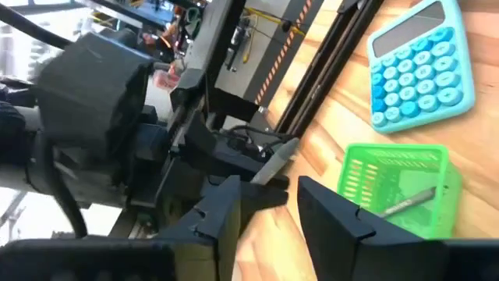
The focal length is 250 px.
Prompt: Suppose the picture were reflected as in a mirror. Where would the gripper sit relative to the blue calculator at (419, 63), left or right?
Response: right

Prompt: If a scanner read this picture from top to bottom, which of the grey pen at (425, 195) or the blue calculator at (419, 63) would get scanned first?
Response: the blue calculator

